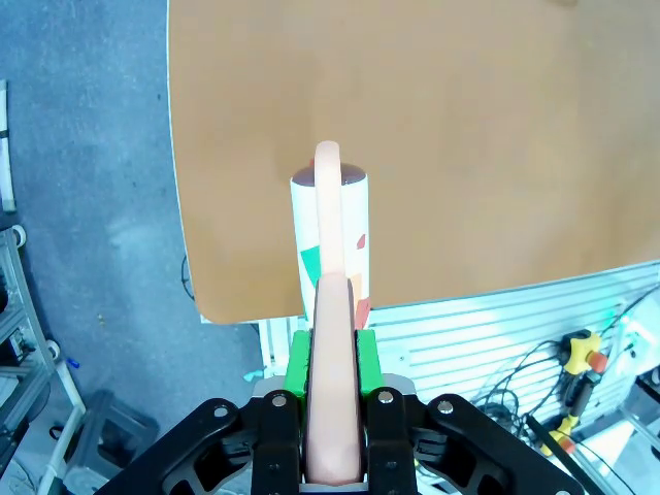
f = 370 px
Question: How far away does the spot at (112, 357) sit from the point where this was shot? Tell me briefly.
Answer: Close to 1289 millimeters.

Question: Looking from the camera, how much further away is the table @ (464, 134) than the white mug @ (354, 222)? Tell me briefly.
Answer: About 243 millimeters further away.

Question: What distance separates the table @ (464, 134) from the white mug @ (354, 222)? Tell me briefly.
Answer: roughly 315 millimeters

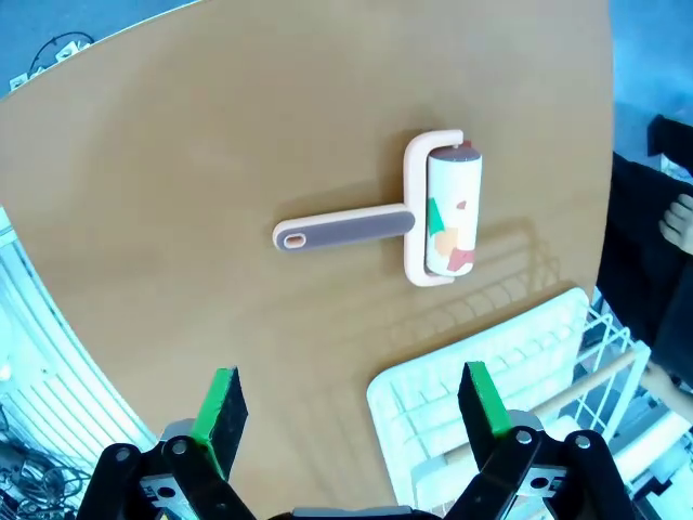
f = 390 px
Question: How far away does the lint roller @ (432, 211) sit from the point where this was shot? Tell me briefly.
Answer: Close to 307 millimeters.

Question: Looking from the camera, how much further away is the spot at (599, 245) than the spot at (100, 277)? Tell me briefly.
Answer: About 144 millimeters further away.

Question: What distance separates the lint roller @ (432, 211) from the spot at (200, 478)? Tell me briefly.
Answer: roughly 266 millimeters

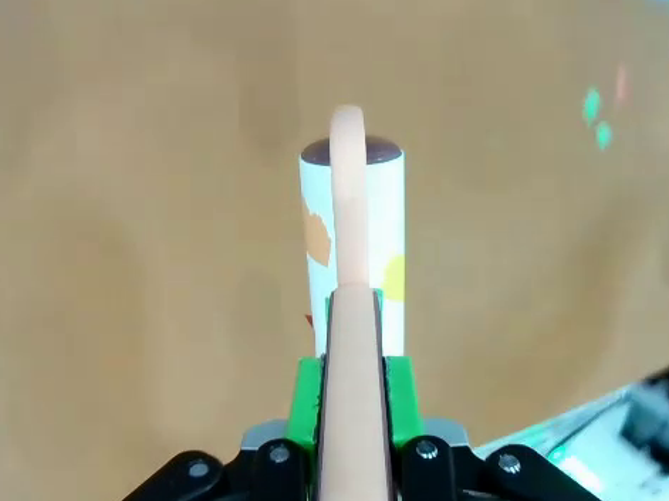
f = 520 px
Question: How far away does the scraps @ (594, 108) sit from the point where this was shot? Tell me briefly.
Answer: Close to 512 millimeters.

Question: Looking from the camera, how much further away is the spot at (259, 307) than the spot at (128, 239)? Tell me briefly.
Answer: About 57 millimeters further away.

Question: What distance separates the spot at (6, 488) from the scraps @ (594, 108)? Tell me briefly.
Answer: roughly 713 millimeters

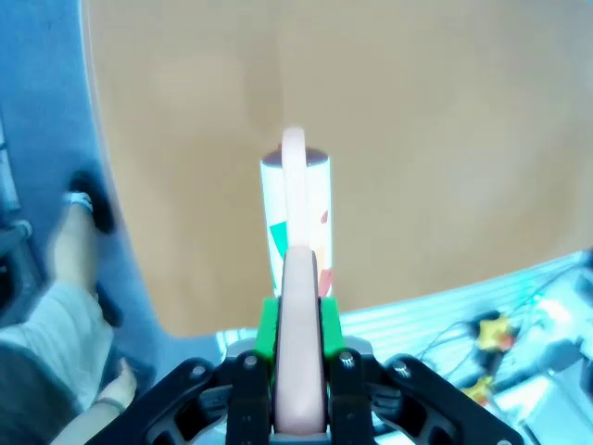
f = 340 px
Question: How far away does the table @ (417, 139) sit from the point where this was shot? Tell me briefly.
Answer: Close to 445 millimeters.

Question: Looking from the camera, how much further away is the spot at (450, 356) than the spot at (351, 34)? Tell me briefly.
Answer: About 409 millimeters further away.

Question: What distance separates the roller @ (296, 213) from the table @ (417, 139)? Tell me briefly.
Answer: roughly 354 millimeters

